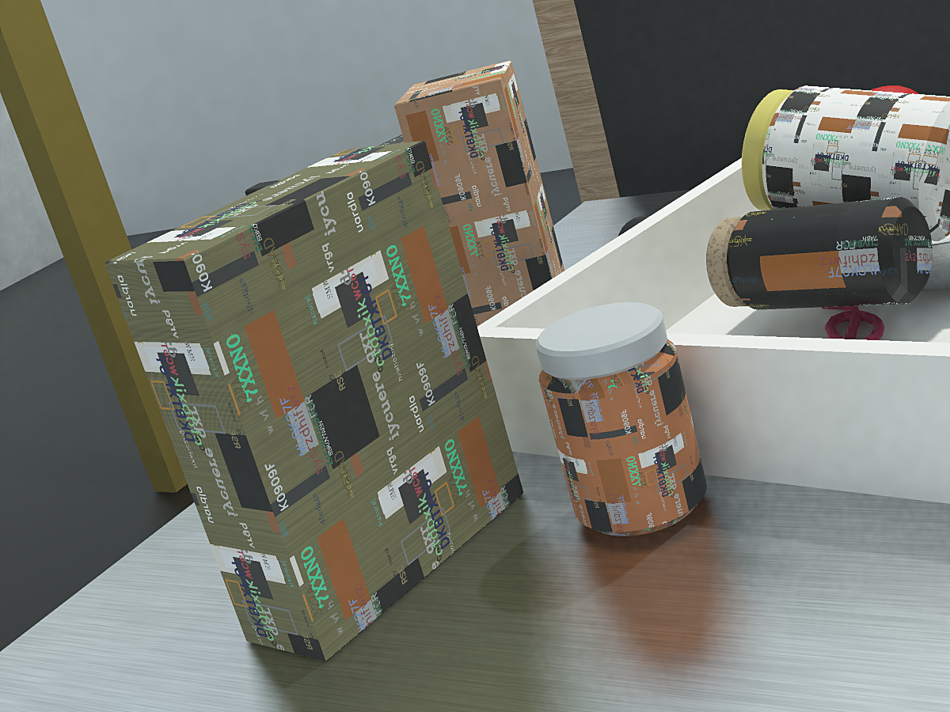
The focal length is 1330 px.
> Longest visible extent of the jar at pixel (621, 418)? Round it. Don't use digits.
five inches
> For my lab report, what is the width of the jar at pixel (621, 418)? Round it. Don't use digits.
three inches
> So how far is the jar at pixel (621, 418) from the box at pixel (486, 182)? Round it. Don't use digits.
eleven inches
